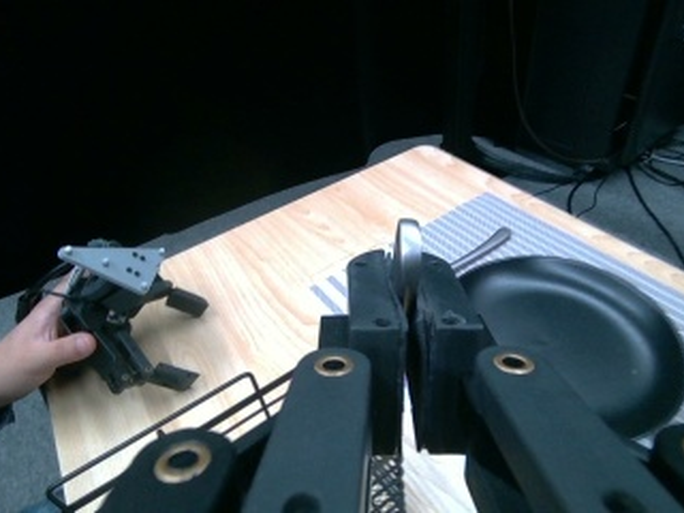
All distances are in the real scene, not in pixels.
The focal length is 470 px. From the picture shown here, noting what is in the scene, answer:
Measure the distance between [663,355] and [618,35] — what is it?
1.32m

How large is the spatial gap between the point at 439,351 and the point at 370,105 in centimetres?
156.7

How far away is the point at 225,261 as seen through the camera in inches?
22.70

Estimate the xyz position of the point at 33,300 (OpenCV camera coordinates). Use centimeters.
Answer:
(-28.1, 4.0, 42.9)

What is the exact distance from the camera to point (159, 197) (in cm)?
123.5

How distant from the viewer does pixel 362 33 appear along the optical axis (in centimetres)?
139.3

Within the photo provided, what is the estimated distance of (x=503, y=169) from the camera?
1.78 m

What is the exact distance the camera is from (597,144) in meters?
1.56

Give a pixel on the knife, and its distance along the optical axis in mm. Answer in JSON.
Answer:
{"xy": [482, 249], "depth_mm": 528}

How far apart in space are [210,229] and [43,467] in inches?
27.76

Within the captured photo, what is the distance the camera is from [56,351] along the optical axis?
38.7 centimetres

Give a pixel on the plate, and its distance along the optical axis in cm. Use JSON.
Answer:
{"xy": [586, 330], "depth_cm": 42.3}

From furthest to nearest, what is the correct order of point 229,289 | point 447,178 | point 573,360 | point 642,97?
1. point 642,97
2. point 447,178
3. point 229,289
4. point 573,360

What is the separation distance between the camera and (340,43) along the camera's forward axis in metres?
1.37

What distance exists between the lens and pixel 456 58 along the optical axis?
1548 mm

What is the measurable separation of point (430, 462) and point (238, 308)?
260mm

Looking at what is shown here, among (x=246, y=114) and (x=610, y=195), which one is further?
(x=610, y=195)

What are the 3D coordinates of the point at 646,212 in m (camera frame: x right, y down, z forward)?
(1.018, -0.147, 1.512)

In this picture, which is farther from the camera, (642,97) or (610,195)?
(610,195)
